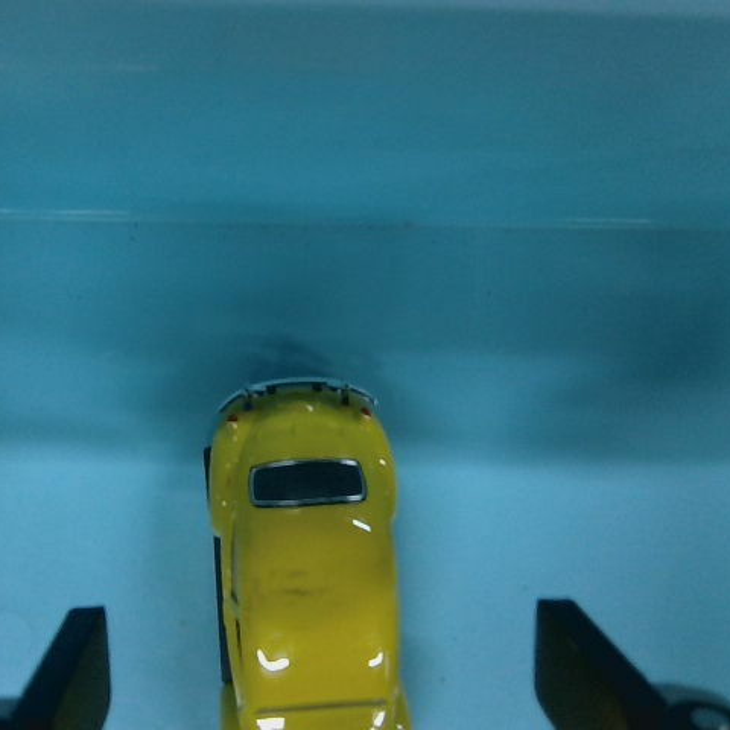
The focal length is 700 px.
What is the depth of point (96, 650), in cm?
13.5
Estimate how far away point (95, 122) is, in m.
0.135
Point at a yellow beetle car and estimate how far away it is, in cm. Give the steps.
Location: (297, 457)
Edges: (216, 562), (393, 552)
Size in the image = sqrt((393 - 216)**2 + (562 - 552)**2) = 177 px
Physical size ~ 4.1 cm
Depth = focal length * physical size / size in the image = 700 * 4.1 / 177 = 16.2 cm
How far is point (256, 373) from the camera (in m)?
0.191
